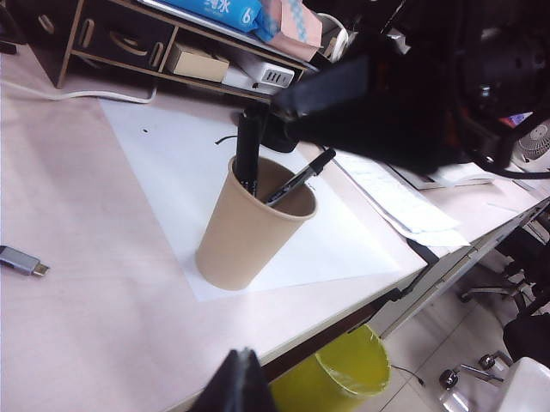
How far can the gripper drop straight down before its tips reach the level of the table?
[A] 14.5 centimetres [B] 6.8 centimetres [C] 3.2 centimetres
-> [A]
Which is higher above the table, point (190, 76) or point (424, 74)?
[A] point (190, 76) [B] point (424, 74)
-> [B]
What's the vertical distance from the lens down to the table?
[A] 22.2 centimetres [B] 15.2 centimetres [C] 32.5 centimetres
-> [A]
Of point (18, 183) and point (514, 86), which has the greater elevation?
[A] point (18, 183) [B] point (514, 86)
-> [B]
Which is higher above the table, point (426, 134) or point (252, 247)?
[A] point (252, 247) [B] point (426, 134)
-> [B]
